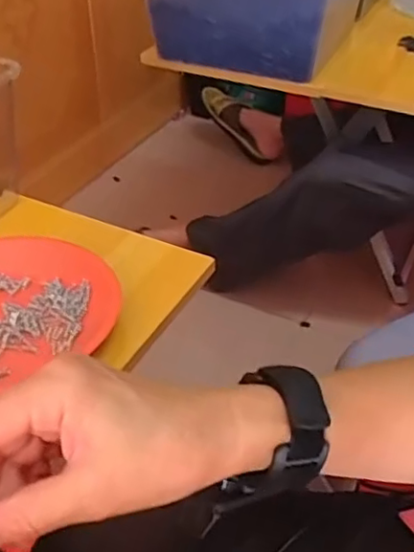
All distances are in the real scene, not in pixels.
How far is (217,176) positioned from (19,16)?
663mm

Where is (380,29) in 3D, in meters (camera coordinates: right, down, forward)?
(0.316, -0.449, 1.145)

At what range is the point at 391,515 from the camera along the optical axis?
41.4 centimetres

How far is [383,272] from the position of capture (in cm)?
123.3

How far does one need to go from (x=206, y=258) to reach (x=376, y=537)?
0.288 meters

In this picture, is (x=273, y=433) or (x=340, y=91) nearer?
(x=273, y=433)

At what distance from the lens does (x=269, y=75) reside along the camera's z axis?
93.3 centimetres

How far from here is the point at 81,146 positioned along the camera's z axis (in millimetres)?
1867

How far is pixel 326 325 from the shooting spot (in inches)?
49.16

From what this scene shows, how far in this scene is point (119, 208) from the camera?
5.682 feet

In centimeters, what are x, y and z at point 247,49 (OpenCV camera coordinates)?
(5.9, -32.7, 90.5)

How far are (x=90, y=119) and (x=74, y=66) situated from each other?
0.632 ft

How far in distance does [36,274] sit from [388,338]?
45.8 cm

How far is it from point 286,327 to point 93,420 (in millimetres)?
1011

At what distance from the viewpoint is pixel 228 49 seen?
0.912 metres

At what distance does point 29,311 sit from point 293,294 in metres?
0.859

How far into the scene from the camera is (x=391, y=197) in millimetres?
960

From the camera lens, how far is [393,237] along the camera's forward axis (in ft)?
4.034

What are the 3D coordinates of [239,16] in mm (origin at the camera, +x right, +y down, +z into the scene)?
(44, -358, 866)
